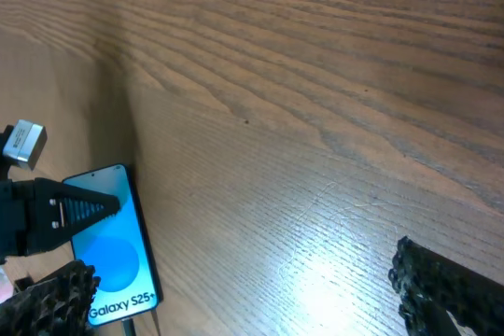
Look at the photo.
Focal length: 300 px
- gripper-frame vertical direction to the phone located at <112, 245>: down
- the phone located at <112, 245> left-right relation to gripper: left
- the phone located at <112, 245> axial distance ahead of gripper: 0.176 m
